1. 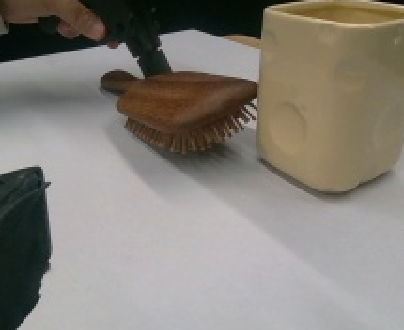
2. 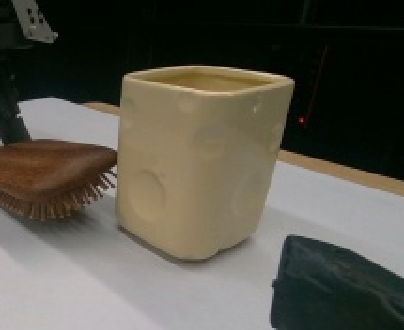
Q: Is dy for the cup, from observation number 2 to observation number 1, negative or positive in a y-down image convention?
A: negative
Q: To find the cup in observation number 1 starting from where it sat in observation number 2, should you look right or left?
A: right
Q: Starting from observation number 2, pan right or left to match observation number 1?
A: left
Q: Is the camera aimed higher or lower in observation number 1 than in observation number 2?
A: lower
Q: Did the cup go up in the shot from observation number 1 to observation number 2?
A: no
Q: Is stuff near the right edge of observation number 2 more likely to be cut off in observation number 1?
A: yes
